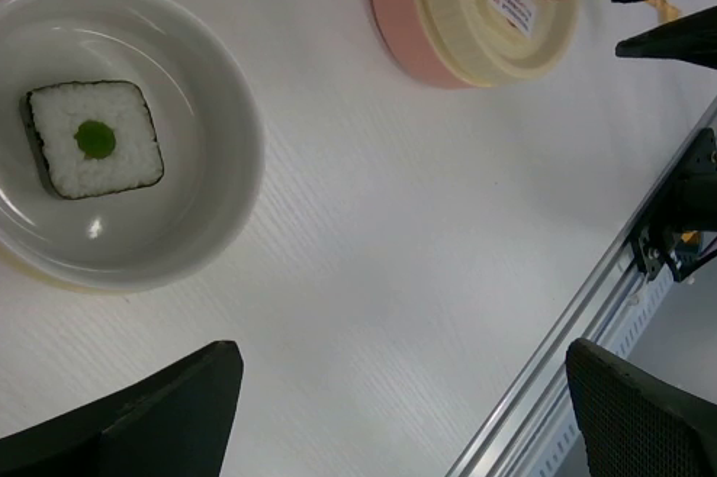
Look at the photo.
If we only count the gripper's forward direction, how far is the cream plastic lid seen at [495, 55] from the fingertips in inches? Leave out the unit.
8.2
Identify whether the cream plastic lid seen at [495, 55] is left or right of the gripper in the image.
right
